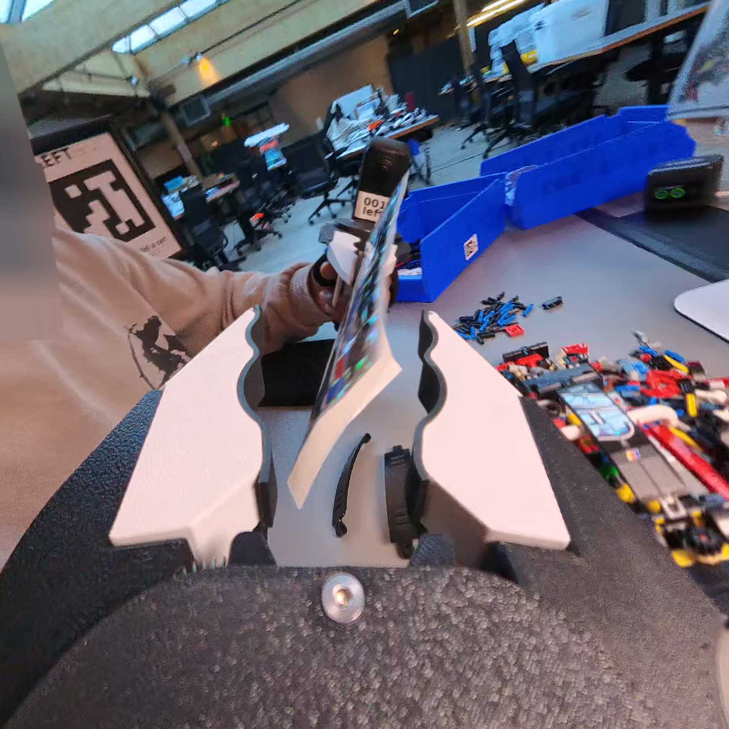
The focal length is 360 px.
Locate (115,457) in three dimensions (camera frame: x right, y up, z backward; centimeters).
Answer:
(-5.1, -1.9, -7.2)

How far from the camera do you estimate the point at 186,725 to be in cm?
4.0

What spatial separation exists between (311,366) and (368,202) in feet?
0.720

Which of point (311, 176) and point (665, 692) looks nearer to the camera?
point (665, 692)

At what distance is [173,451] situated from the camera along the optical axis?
74mm

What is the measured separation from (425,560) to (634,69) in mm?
4178

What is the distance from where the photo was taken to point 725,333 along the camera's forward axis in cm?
33.4

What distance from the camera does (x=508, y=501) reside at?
2.73 inches

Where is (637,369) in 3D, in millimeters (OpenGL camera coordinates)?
(237, -2, -334)

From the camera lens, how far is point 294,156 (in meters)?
4.202

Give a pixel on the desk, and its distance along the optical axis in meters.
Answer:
(591,268), 0.492 meters

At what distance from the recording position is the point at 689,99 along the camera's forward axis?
32.0 cm

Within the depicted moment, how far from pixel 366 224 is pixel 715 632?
0.369 m

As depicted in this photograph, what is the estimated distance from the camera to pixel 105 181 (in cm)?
69.6

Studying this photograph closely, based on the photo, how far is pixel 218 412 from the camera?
0.083m

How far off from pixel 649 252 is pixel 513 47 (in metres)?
3.317

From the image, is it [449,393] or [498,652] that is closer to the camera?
[498,652]

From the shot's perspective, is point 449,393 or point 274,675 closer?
point 274,675
